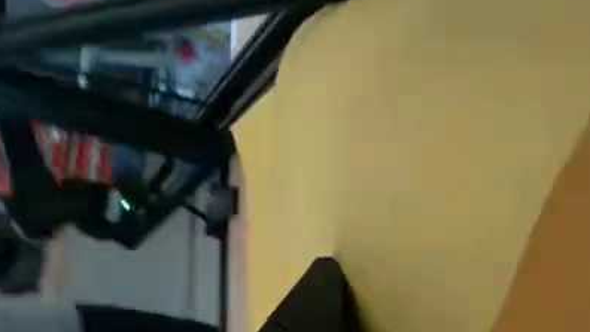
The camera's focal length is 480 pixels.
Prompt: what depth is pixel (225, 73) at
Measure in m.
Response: 0.409 m

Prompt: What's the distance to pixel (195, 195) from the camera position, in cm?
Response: 48.6 cm

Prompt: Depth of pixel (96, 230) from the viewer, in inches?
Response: 23.0 in

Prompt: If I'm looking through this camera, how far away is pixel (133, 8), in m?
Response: 0.291 m

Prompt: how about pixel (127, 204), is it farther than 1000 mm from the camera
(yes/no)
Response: No

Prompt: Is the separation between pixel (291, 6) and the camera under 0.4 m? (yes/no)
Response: Yes

